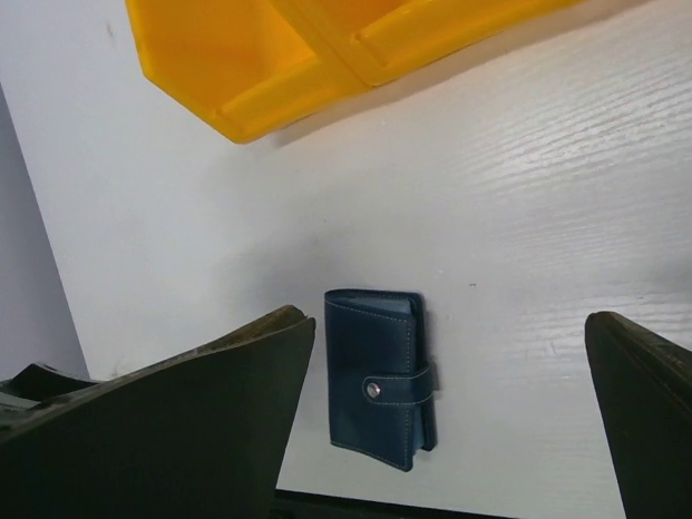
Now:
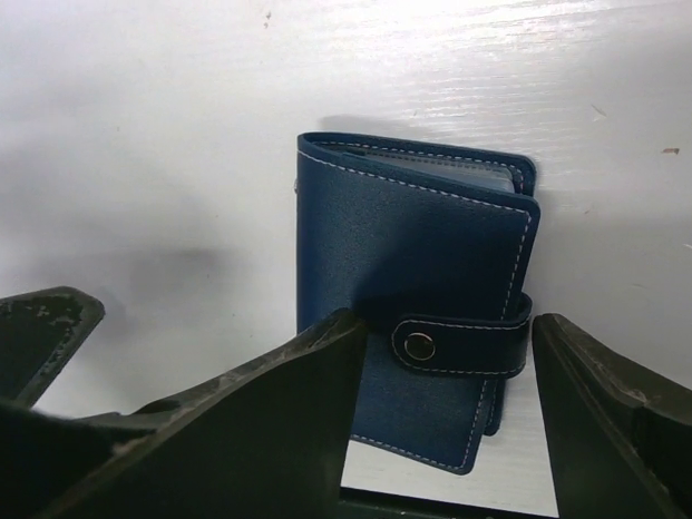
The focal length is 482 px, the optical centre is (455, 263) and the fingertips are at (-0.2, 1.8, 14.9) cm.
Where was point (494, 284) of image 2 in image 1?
[402, 356]
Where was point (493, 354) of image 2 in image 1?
[407, 392]
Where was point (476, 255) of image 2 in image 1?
[389, 340]
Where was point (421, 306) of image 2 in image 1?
[373, 369]
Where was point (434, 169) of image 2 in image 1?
[377, 303]
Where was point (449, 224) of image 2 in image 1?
[379, 329]
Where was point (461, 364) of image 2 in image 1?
[393, 399]
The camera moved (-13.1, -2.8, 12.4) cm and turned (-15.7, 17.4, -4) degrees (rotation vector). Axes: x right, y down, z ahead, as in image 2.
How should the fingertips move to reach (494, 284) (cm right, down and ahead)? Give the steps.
In image 1: (402, 356)
Lens distortion: small
Corrected for the turn = (402, 356) rotated by (15.7, -17.4, 4) degrees = (243, 214)
Disparity in x = 243 - 494 = -251 px
Pixels from centre = 243 - 455 = -212 px
Depth = (focal length * move right - pixels from centre * move ahead) / disparity = (482 * (-13.1) - (-212) * 12.4) / (-251) = (-6314.2 - (-2628.8)) / (-251) = -3685.4 / (-251) = 14.7 cm
Right of the camera = (x - centre x) * depth / focal length = (494 - 455) * 14.7 / 482 = 1.2 cm
Down from the camera = (y - centre y) * depth / focal length = (284 - 263) * 14.7 / 482 = 0.6 cm
From the fingertips = (right, down, depth) - fingertips = (1.2, 0.6, 14.7) - (-0.2, 1.8, 14.9) = (1.4, -1.2, -0.2) cm
Is that point where the fingertips would close? maybe
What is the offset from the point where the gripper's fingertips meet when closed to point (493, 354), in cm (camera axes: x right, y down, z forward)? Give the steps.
In image 1: (407, 392)
Lens distortion: small
Corrected for the turn = (407, 392) rotated by (15.7, -17.4, 4) degrees = (248, 252)
Disparity in x = 248 - 493 = -245 px
Pixels from centre = 248 - 455 = -207 px
Depth = (focal length * move right - pixels from centre * move ahead) / disparity = (482 * (-13.1) - (-207) * 12.4) / (-245) = (-6314.2 - (-2566.8)) / (-245) = -3747.4 / (-245) = 15.3 cm
Right of the camera = (x - centre x) * depth / focal length = (493 - 455) * 15.3 / 482 = 1.2 cm
Down from the camera = (y - centre y) * depth / focal length = (354 - 263) * 15.3 / 482 = 2.9 cm
From the fingertips = (right, down, depth) - fingertips = (1.2, 2.9, 15.3) - (-0.2, 1.8, 14.9) = (1.4, 1.1, 0.4) cm
Is that point where the fingertips would close? yes
